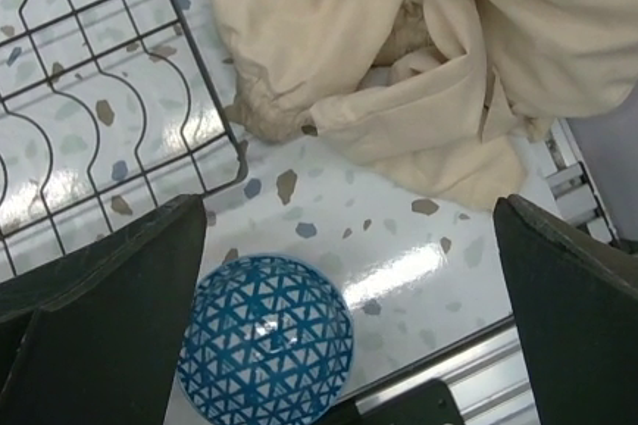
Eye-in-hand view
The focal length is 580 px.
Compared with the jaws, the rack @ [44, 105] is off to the left.
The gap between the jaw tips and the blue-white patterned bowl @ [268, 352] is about 23 cm.
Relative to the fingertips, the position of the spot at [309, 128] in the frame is higher.
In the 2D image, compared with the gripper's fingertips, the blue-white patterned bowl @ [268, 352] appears lower.
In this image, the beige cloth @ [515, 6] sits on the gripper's right.
